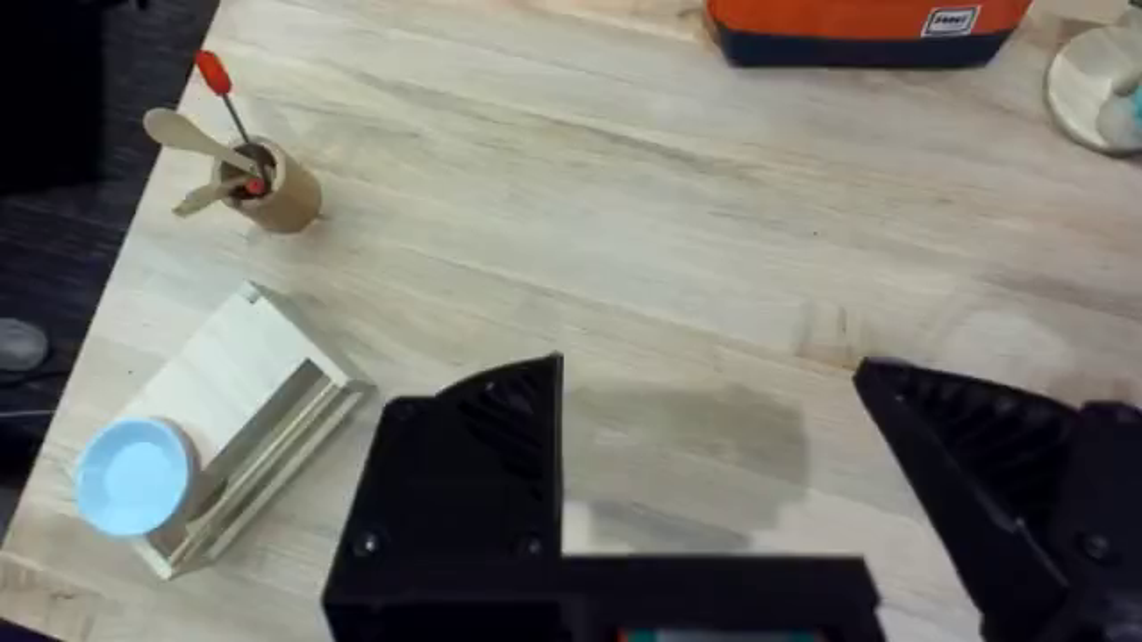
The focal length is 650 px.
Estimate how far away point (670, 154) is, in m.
0.523
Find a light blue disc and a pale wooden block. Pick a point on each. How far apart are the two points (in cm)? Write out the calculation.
Light blue disc: at (134, 480), depth ≈ 43.5 cm
Pale wooden block: at (241, 428), depth ≈ 45.5 cm
Offset in the image plane ≈ 6.9 cm
Depth offset = 45.5 − 43.5 = 2.0 cm
Distance = √(offset in the image plane² + depth offset²) = √(6.9² + 2.0²) = 7.2 cm
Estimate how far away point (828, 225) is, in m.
0.503
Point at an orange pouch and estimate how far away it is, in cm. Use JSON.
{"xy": [869, 27], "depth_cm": 48.2}
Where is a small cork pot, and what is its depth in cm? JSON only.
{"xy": [270, 184], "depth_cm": 48.2}
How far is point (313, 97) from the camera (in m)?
0.559
